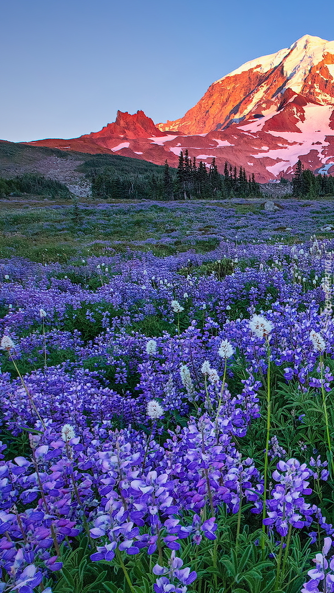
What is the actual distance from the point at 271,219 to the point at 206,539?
25.6 meters

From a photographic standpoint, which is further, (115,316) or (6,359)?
(115,316)

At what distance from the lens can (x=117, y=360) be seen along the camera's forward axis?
484 centimetres

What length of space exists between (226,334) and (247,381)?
4.65 feet

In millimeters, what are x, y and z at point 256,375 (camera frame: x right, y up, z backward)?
(1011, -892, -3410)

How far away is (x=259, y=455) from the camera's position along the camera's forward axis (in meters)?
2.48

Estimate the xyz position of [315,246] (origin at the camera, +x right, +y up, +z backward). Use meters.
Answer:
(4.37, 1.48, -8.88)

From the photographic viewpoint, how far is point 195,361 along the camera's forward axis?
3.79 metres

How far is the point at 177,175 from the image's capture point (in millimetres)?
64688

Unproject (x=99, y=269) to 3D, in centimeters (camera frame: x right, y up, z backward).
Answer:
(-238, 96, -1066)

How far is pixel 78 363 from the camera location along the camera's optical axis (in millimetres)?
4852

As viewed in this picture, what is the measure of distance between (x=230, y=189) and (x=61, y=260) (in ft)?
229

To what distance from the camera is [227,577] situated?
1.57 m

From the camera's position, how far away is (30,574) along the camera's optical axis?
1066mm

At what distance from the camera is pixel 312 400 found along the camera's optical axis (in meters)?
2.81

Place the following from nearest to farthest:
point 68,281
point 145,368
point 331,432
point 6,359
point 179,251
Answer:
point 331,432 → point 145,368 → point 6,359 → point 68,281 → point 179,251

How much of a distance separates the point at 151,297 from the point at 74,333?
2312mm

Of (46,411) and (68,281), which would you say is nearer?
(46,411)

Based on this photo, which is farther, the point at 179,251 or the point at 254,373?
the point at 179,251

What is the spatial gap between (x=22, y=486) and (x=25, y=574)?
436mm

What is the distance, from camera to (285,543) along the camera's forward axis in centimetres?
175

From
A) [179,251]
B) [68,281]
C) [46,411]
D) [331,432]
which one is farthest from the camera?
[179,251]

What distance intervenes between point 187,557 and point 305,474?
30.8 inches
